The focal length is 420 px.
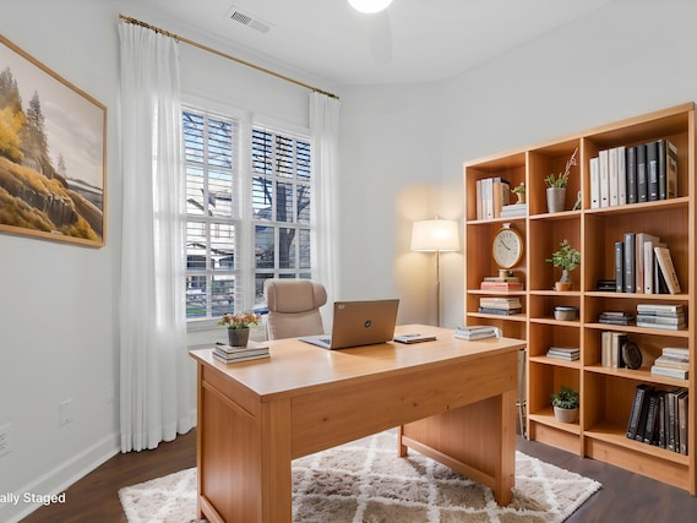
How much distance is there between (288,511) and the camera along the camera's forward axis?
1.36 metres

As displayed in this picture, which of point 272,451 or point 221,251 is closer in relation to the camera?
point 272,451

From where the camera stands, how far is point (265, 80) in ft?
11.3

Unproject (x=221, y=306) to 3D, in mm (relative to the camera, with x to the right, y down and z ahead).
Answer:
(-993, 354, 3233)

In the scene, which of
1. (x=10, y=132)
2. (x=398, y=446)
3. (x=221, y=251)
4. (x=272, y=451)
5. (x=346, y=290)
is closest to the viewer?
(x=272, y=451)

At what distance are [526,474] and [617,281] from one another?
1227mm

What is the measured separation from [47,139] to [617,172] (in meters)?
3.11

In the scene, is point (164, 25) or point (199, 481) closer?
point (199, 481)

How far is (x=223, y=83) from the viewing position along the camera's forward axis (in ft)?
10.5

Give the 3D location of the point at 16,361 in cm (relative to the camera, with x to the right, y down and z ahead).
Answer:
(-153, 46, 191)

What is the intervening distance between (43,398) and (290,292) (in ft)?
4.58

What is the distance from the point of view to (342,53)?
3.38 metres

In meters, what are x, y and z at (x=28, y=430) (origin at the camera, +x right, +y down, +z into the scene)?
(-1.52, 0.80, 1.96)

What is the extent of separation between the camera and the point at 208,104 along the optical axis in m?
3.10

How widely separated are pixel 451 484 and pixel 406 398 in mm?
841

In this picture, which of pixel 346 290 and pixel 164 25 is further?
pixel 346 290

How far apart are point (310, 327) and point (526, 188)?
1.77m

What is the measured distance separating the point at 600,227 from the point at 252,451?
2.52m

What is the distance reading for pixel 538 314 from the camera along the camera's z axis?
2922mm

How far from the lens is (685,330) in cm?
225

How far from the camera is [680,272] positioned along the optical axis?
2411mm

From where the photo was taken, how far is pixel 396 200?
3998 mm

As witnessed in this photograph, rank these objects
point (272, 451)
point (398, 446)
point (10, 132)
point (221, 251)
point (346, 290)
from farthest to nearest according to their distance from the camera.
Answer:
point (346, 290) → point (221, 251) → point (398, 446) → point (10, 132) → point (272, 451)
